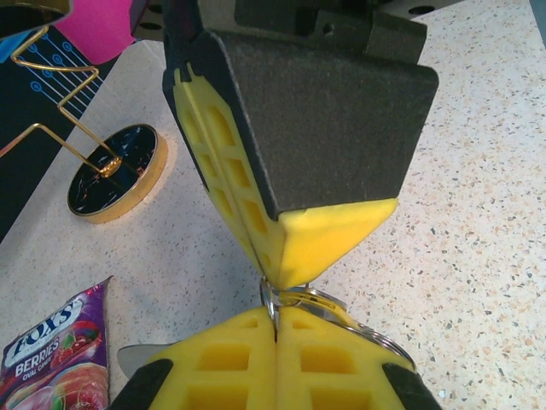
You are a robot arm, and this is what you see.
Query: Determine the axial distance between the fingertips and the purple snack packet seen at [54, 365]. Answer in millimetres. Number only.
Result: 124
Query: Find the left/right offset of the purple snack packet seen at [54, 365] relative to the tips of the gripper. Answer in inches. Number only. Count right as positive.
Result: -7.8
